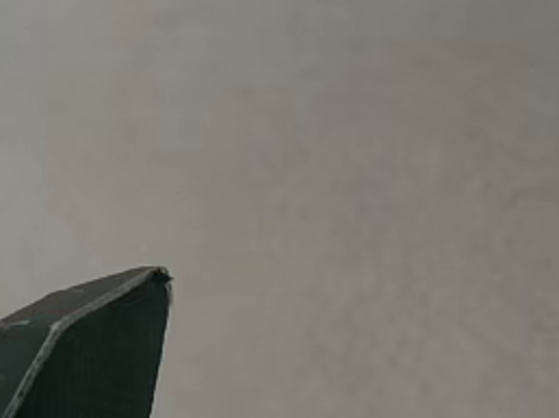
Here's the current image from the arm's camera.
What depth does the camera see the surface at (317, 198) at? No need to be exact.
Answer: About 10 inches.
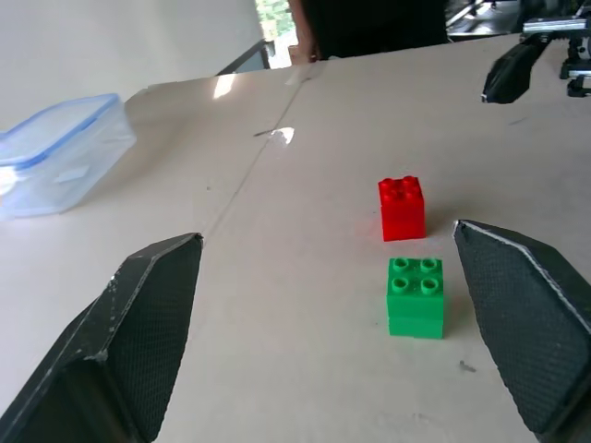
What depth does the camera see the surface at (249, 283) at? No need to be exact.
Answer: About 11 inches.
